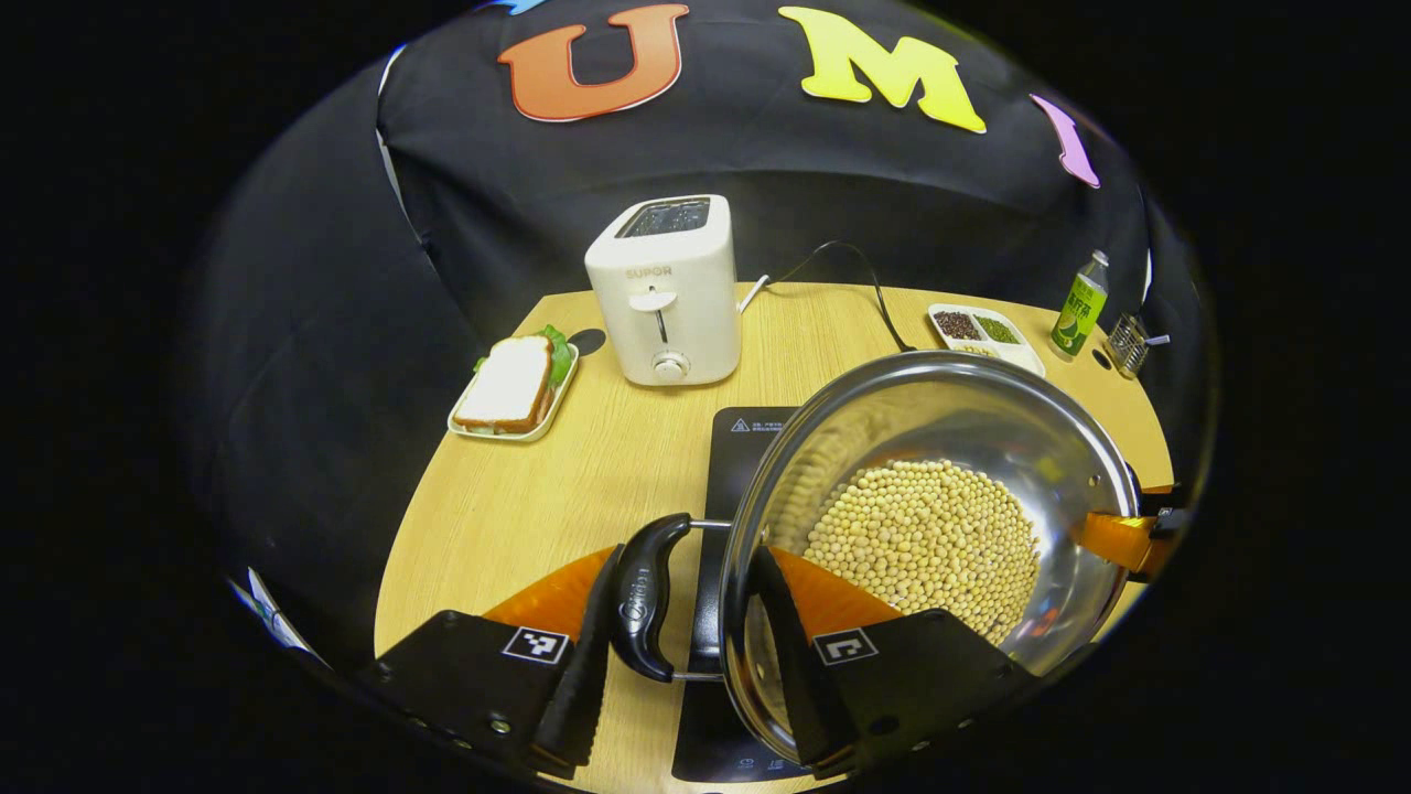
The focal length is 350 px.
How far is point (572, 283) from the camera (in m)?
0.548
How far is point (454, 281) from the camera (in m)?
0.524
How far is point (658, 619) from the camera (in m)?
0.101
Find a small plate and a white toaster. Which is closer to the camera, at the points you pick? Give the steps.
Small plate: pixel (541, 428), depth ≈ 31.2 cm
White toaster: pixel (658, 260), depth ≈ 23.9 cm
Depths: 23.9 < 31.2
Closer to the camera: white toaster
